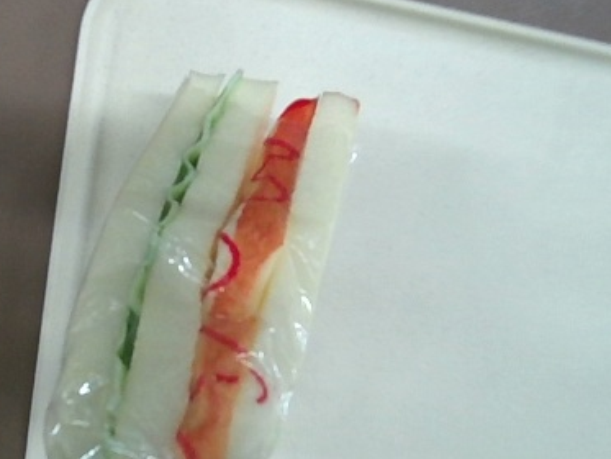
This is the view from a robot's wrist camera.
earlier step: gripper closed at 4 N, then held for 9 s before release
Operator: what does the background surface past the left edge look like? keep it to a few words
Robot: plain, dark brownish-grey
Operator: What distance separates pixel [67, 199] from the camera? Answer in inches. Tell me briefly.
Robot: Estimated at 10.0 in.
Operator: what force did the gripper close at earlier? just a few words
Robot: 4 N
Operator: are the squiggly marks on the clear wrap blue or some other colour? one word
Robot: Red
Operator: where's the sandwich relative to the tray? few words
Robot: on it, towards the left side
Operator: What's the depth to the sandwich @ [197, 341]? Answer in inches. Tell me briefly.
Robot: The sandwich @ [197, 341] sits about 4.9 in away.
